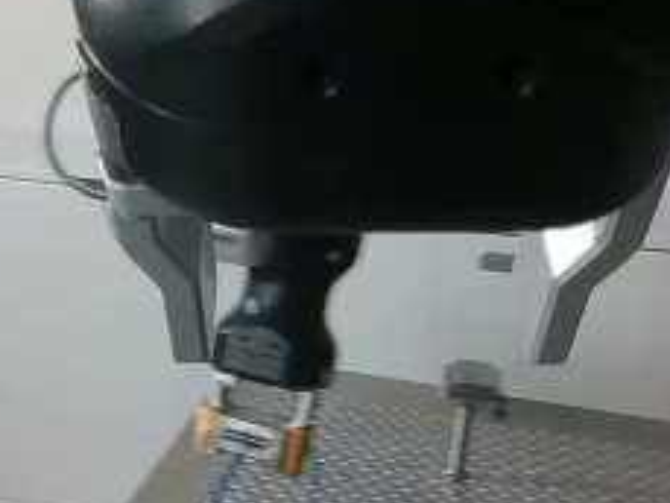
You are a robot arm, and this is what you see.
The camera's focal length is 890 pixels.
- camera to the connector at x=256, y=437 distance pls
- 530 millimetres.
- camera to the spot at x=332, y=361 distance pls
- 530 millimetres.
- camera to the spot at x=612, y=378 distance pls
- 1339 millimetres.
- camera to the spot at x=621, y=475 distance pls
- 795 millimetres.
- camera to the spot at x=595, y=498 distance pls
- 757 millimetres.
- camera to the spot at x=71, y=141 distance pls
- 1589 millimetres.
